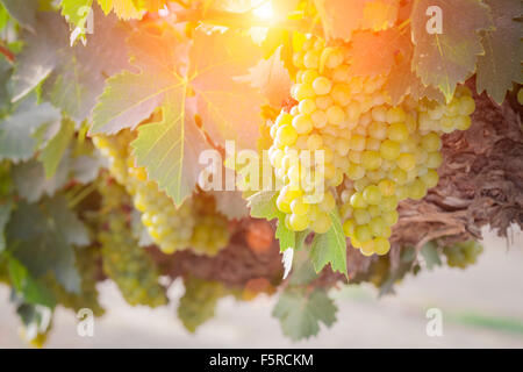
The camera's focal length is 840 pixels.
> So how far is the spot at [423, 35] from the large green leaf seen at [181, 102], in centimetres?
22.3 cm
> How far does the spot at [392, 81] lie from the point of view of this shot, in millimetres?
641 mm
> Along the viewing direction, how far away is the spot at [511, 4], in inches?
25.6 in
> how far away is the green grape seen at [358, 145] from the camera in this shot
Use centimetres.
65.0 cm
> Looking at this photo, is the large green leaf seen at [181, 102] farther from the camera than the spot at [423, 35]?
Yep
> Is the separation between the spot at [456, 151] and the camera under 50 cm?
Nope
